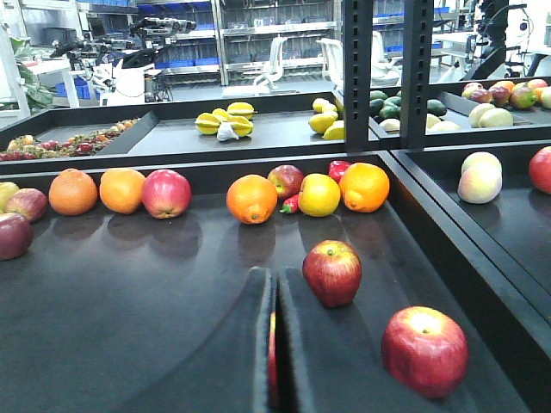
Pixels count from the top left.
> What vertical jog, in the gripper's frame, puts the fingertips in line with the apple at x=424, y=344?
0.194 m down
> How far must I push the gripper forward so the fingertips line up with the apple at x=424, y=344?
0.208 m
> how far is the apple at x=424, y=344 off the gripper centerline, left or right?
0.138 m to the right
